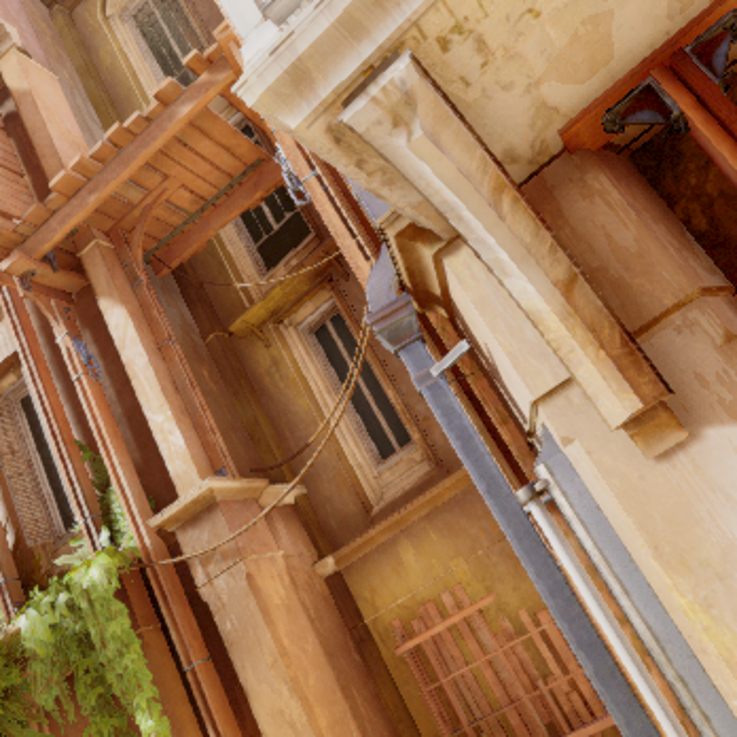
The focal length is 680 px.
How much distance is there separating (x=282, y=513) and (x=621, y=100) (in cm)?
743

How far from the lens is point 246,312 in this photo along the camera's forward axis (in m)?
9.89

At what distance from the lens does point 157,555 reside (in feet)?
26.1

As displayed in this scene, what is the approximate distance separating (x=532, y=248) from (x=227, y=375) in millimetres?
8384

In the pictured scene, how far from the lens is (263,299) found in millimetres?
9800

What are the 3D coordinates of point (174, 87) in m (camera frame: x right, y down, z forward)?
(-2.25, -3.26, 8.09)

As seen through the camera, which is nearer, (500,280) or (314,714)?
(500,280)

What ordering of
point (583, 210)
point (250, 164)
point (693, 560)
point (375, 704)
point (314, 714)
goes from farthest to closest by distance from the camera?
1. point (250, 164)
2. point (375, 704)
3. point (314, 714)
4. point (583, 210)
5. point (693, 560)

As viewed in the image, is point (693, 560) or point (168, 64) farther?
point (168, 64)

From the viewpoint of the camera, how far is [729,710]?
2.14 m

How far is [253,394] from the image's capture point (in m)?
10.1

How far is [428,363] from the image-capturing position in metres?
3.03

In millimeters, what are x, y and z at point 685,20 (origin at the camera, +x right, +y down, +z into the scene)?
(1030, -1127, 2192)

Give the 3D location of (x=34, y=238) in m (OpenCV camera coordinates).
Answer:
(-4.25, -1.65, 8.88)

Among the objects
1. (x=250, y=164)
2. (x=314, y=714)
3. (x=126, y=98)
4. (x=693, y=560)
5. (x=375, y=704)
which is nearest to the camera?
(x=693, y=560)

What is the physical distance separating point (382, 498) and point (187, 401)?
2.85 meters

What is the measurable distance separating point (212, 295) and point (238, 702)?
19.5ft

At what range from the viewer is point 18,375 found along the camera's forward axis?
10256 millimetres

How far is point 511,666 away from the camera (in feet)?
24.8

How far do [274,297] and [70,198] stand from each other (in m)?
2.86

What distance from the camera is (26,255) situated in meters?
8.76

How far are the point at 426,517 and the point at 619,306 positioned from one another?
6319 mm

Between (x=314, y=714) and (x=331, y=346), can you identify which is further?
(x=331, y=346)
